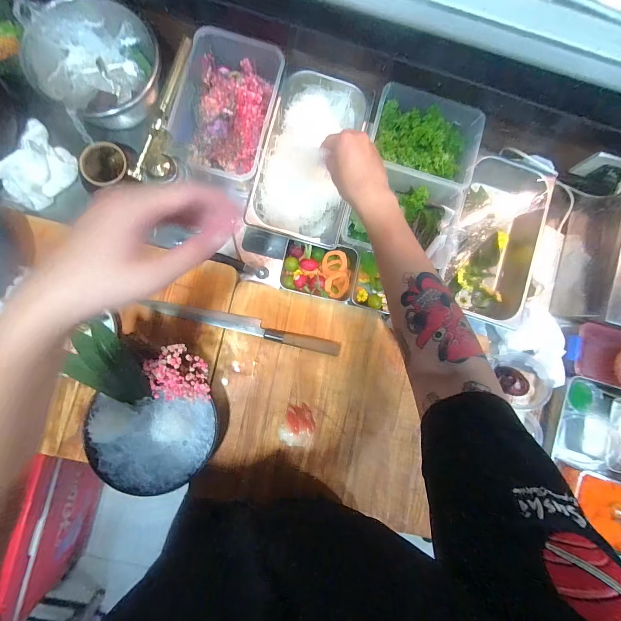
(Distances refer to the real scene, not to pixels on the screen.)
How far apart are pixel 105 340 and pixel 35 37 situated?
543 millimetres

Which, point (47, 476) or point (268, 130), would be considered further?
point (47, 476)

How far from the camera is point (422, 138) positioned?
0.563 m

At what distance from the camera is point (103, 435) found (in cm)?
46.7

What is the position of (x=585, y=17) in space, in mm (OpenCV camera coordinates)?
(363, -387, 409)

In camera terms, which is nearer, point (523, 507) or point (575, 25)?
point (523, 507)

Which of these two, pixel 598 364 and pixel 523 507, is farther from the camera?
pixel 598 364

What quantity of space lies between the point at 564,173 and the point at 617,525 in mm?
690

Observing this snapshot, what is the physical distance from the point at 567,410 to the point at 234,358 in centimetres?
62.0

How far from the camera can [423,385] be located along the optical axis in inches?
13.39

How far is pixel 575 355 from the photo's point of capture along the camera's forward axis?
1.929 ft

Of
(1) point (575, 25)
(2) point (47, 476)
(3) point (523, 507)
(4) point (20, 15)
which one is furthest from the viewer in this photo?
(2) point (47, 476)

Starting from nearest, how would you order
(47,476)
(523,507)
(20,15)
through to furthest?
(523,507) < (20,15) < (47,476)

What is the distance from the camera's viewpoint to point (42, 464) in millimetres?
839

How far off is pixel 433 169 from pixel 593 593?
1.962ft

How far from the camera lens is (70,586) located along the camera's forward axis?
3.548 feet

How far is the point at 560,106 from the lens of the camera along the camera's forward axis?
1.914ft

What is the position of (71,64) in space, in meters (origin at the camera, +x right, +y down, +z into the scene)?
(-0.436, -0.448, 0.569)

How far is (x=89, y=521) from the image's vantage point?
46.11 inches

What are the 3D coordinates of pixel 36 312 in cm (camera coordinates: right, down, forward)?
(-17.0, 0.1, 19.3)

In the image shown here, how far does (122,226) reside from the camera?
7.96 inches

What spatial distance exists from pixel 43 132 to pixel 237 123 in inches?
14.21

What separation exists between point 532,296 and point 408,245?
419 millimetres
